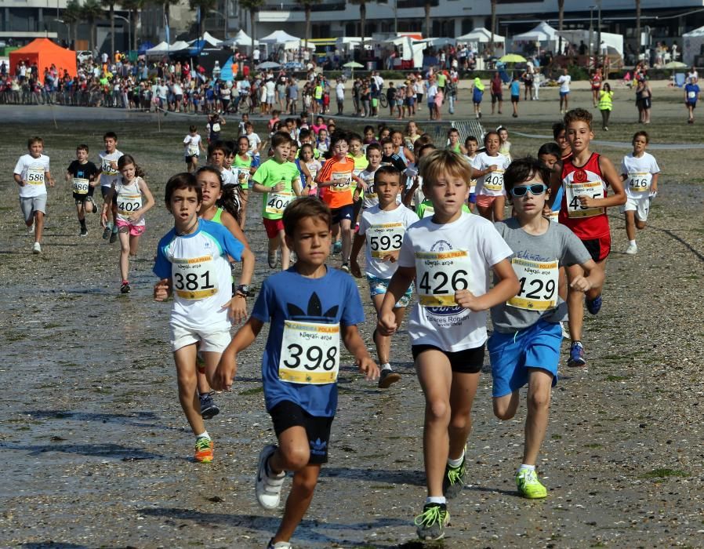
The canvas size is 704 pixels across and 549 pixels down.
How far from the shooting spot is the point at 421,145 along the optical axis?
588 inches

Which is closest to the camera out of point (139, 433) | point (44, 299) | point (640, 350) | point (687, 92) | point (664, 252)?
point (139, 433)

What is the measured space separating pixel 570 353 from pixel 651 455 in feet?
7.86

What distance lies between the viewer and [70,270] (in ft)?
50.8

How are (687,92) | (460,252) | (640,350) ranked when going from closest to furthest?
1. (460,252)
2. (640,350)
3. (687,92)

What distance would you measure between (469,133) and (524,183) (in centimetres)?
2369

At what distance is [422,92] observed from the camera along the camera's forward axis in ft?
172

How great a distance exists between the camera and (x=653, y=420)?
26.1 feet

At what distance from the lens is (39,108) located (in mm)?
70375

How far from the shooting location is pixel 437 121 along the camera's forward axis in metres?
42.2

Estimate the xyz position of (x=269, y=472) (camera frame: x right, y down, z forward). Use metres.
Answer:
(-0.38, 0.91, 5.50)

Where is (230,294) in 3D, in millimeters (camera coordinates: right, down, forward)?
(-756, 124, 7418)

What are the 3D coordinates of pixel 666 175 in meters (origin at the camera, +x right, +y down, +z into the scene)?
(7.01, -2.21, 26.64)

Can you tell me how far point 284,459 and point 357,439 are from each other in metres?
2.40

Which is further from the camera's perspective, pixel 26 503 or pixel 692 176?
pixel 692 176

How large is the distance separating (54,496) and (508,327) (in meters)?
2.65

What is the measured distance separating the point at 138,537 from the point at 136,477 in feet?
3.57

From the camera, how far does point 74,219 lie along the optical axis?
841 inches

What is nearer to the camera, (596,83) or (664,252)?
(664,252)

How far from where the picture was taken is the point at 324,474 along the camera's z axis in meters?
6.89

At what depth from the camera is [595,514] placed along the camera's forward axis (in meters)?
6.10

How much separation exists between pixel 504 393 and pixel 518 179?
119 centimetres
